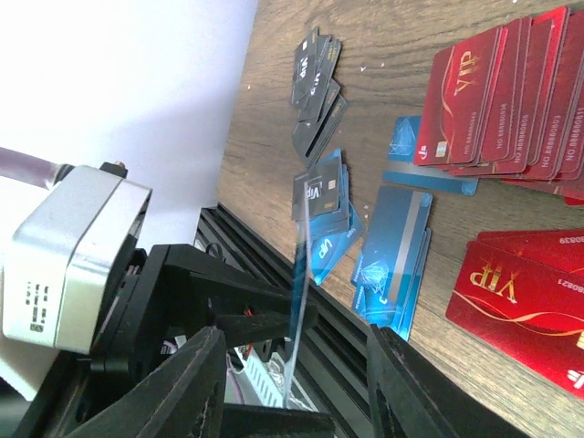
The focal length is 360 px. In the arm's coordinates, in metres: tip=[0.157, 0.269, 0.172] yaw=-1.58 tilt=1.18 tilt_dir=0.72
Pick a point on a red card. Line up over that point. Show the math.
Red card: pixel (522, 305)
Going straight down, the gripper lands at: (572, 343)
Offset right in the image ≈ -0.019 m
Offset up in the image ≈ 0.019 m
Image right, in the arm's axes = (cos(yaw), sin(yaw)) = (cos(-1.58), sin(-1.58)) = (-0.009, -1.000)
Image up, in the arm's axes = (-sin(yaw), cos(yaw)) = (1.000, -0.009)
Move = offset right × image right + offset up × image up = -0.019 × (-0.009, -1.000) + 0.019 × (1.000, -0.009) = (0.019, 0.019) m
New position = tip + move = (0.157, 0.269) + (0.019, 0.019) = (0.176, 0.288) m
Distance to move = √(0.019² + 0.019²) = 0.027 m
Already lined up (within 0.02 m)? 0.027 ≥ 0.02, so no
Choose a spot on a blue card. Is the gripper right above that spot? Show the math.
Blue card: pixel (329, 248)
Going straight down, the gripper lands at: (572, 343)
Offset right in the image ≈ -0.187 m
Offset up in the image ≈ 0.085 m
Image right, in the arm's axes = (cos(yaw), sin(yaw)) = (cos(-1.58), sin(-1.58)) = (-0.009, -1.000)
Image up, in the arm's axes = (-sin(yaw), cos(yaw)) = (1.000, -0.009)
Move = offset right × image right + offset up × image up = -0.187 × (-0.009, -1.000) + 0.085 × (1.000, -0.009) = (0.087, 0.186) m
New position = tip + move = (0.157, 0.269) + (0.087, 0.186) = (0.244, 0.455) m
Distance to move = √(0.087² + 0.186²) = 0.205 m
Lined up (within 0.02 m)? 0.205 ≥ 0.02, so no
